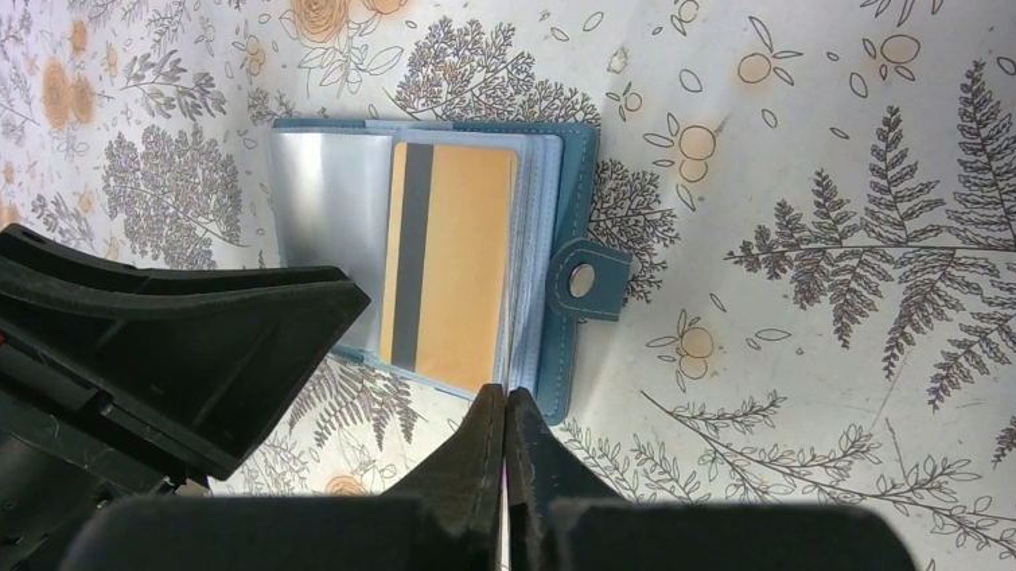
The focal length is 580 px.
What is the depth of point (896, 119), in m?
0.144
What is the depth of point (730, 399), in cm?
17.7
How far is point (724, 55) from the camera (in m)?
0.164
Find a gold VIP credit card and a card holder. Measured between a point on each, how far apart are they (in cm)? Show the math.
Gold VIP credit card: at (455, 181), depth ≈ 20.2 cm
Card holder: at (541, 357), depth ≈ 20.2 cm
Offset in the image plane ≈ 6.8 cm
Depth offset = 20.2 - 20.2 = 0.0 cm
Straight-line distance = sqrt(offset in the image plane^2 + depth offset^2) = sqrt(6.8^2 + 0.0^2) = 6.8 cm
